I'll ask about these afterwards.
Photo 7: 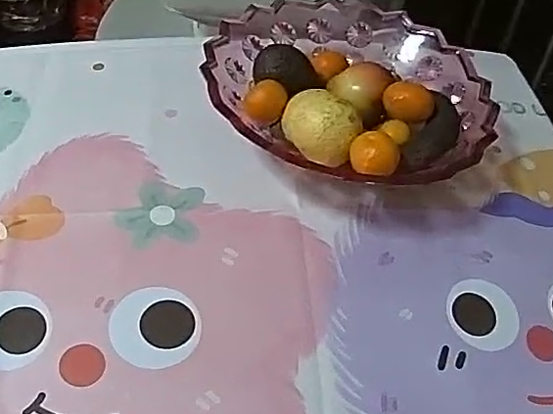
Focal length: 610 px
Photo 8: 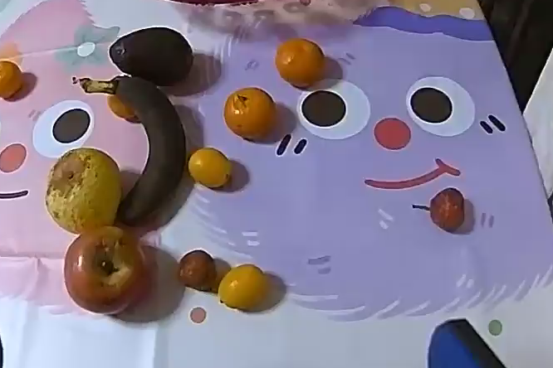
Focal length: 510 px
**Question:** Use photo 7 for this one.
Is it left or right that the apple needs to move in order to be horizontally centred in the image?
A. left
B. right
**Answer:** A

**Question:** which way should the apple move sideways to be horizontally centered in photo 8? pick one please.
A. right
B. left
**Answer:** A

